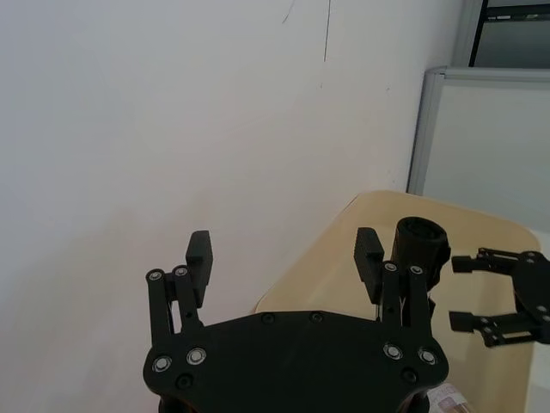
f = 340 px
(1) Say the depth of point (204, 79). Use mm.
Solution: 228 mm.
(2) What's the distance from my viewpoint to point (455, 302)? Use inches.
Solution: 18.1 in.
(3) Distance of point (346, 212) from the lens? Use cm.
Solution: 53.2 cm.
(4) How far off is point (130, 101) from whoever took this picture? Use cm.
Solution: 18.7 cm.
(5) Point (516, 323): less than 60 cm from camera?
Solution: Yes.
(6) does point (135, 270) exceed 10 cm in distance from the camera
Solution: Yes.
